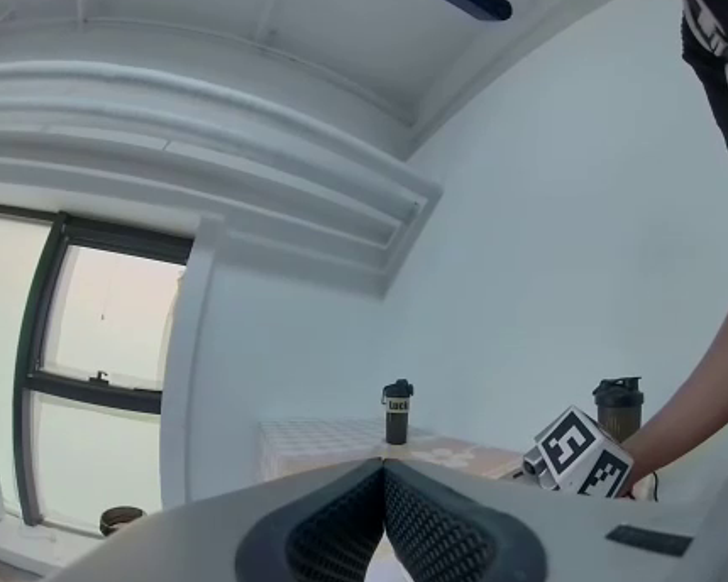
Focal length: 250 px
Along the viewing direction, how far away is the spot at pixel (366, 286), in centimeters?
~152.3cm.

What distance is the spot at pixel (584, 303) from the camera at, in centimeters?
~55.0cm.

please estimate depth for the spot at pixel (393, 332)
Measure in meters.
~1.353m.

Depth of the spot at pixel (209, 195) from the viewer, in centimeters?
~122.1cm.

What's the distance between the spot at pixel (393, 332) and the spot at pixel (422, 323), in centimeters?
~23.8cm.

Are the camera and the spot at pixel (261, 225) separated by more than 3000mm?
Nope.

